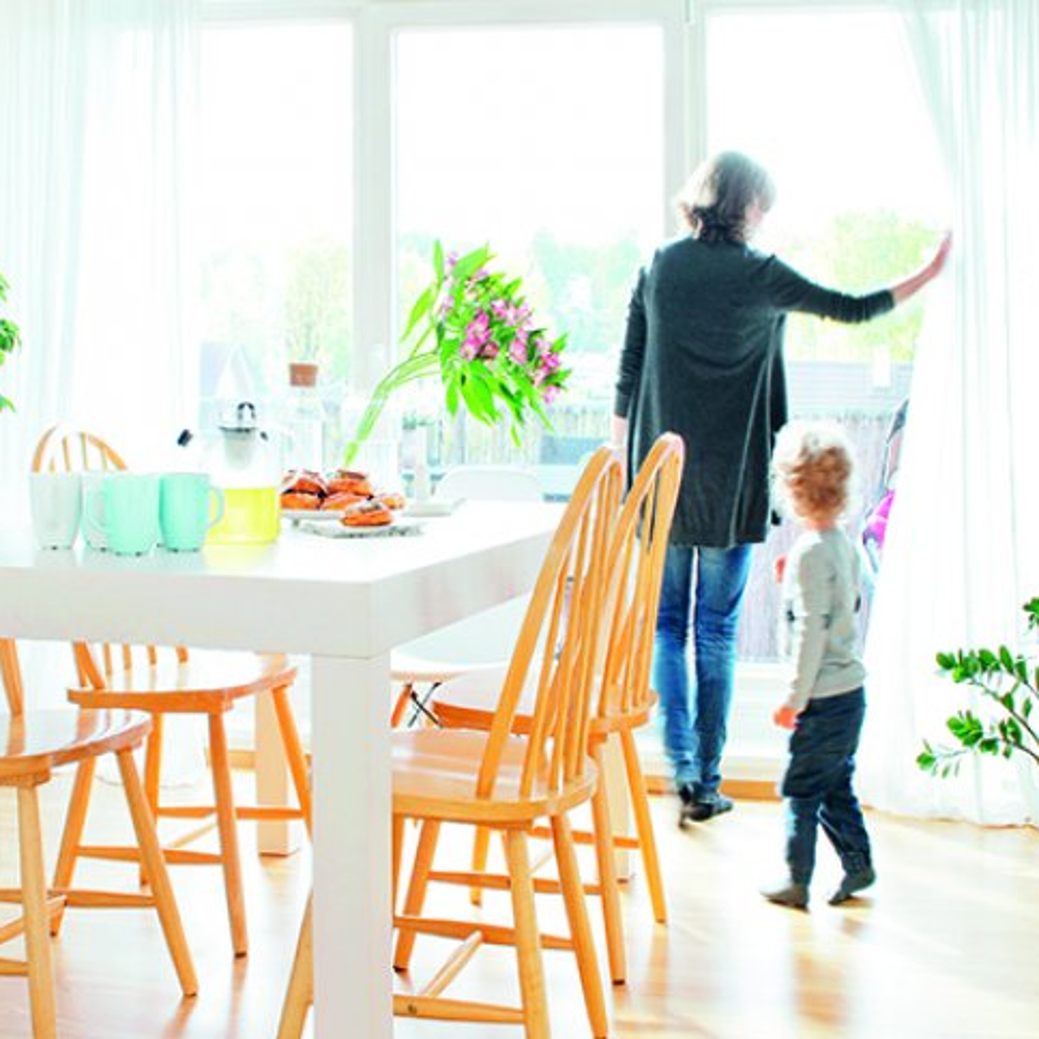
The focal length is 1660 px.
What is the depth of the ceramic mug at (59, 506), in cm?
212.5
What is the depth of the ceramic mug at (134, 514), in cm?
206.2
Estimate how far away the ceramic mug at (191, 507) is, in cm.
212.3
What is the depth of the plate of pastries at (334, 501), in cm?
265.2
